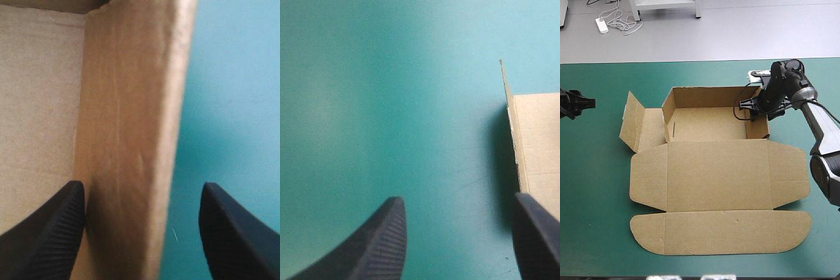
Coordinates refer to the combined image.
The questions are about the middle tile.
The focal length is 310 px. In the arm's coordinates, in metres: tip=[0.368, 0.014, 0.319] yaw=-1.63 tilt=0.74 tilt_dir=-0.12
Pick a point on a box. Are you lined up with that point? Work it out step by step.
Box: at (559, 158)
Where the gripper would land if lowered vertically: (449, 244)
Gap right in the picture ~ 0.138 m
Gap up in the picture ~ 0.096 m
Picture right, in the arm's axes = (cos(yaw), sin(yaw)) = (cos(-1.63), sin(-1.63)) = (-0.059, -0.998)
Picture up, in the arm's axes = (-sin(yaw), cos(yaw)) = (0.998, -0.059)
Move = gap right * picture right + gap up * picture up = 0.138 * (-0.059, -0.998) + 0.096 * (0.998, -0.059) = (0.088, -0.143) m
Target = tip + move = (0.368, 0.014) + (0.088, -0.143) = (0.456, -0.129) m
Length of the move = sqrt(0.088**2 + (-0.143)**2) = 0.168 m
Lined up (within 0.02 m)? 0.168 >= 0.02, so no
